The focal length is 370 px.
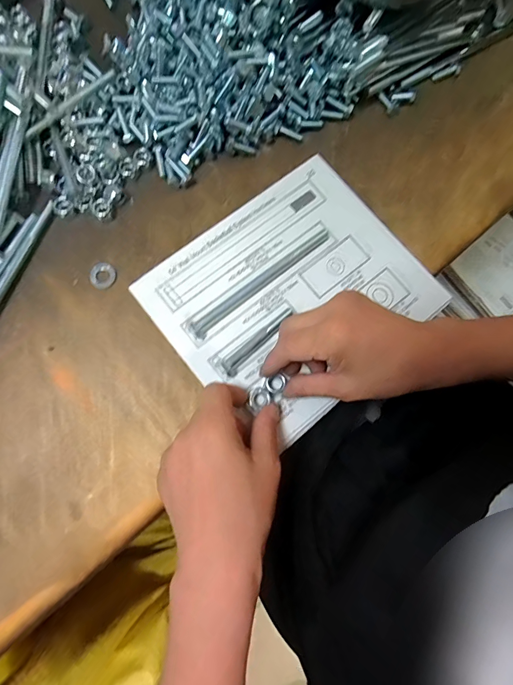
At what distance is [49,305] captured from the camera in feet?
1.12

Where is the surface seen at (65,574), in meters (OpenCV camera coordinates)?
(-0.152, 0.184, 0.298)

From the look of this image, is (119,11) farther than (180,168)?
Yes

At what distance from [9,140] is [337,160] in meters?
0.31

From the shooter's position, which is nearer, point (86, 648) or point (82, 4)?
point (82, 4)

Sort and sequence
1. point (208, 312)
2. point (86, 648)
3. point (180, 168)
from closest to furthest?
point (208, 312), point (180, 168), point (86, 648)

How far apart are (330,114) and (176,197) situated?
0.19 meters

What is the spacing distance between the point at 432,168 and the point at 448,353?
0.23 m

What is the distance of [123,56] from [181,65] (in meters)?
0.07

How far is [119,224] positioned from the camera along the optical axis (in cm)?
36.2

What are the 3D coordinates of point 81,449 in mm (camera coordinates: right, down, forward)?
(-150, 91, 320)

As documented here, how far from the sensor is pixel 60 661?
22.84 inches

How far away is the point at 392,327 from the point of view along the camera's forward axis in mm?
267

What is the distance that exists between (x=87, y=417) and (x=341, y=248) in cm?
27.5

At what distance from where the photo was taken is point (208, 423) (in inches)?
9.83

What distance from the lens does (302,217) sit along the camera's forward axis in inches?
14.04

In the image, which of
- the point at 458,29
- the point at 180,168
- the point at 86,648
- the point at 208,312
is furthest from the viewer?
the point at 86,648

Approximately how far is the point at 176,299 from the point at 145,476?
0.15 meters

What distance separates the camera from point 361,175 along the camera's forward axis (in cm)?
38.8

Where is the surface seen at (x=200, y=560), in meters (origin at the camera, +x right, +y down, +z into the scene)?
(-0.032, 0.123, 0.211)

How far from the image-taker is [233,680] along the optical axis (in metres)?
0.20

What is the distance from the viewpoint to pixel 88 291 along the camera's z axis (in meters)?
0.35

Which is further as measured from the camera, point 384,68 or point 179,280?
point 384,68
